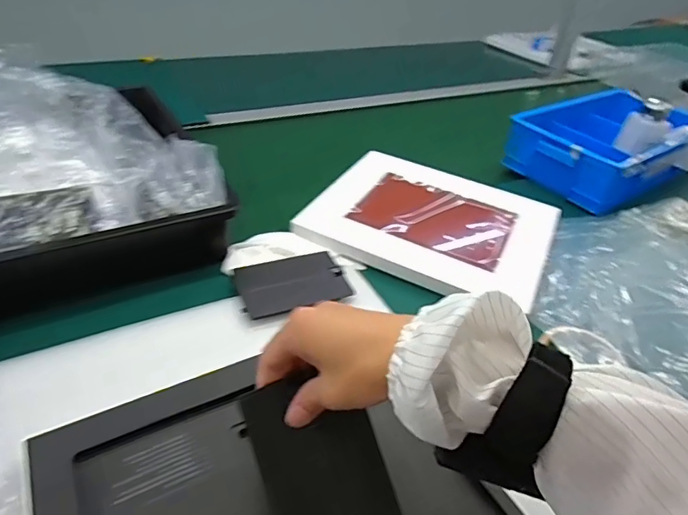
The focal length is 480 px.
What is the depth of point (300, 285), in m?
0.528
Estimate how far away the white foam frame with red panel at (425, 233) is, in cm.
63.9
